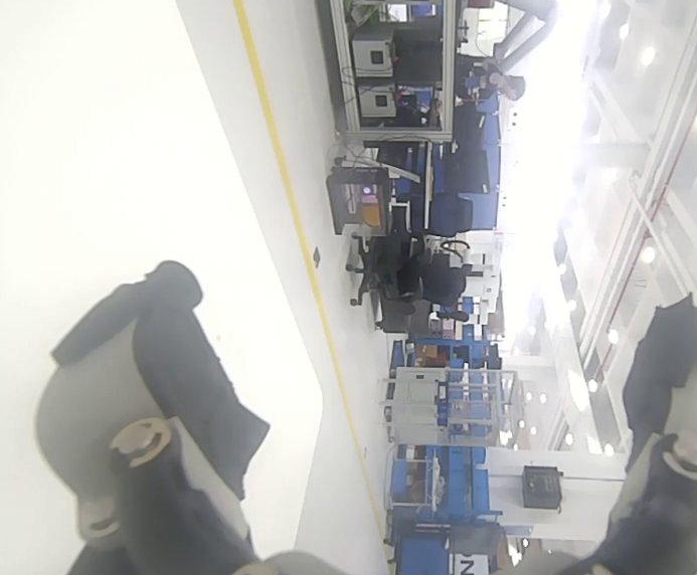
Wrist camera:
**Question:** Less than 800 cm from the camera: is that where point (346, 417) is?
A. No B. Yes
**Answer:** B

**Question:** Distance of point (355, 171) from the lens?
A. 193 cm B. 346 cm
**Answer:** B

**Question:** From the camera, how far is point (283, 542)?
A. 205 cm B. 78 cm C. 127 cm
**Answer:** B

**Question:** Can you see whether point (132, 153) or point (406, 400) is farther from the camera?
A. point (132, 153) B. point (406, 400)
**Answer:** B

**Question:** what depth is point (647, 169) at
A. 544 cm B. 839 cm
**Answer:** A

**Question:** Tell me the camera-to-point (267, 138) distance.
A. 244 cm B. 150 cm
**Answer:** A

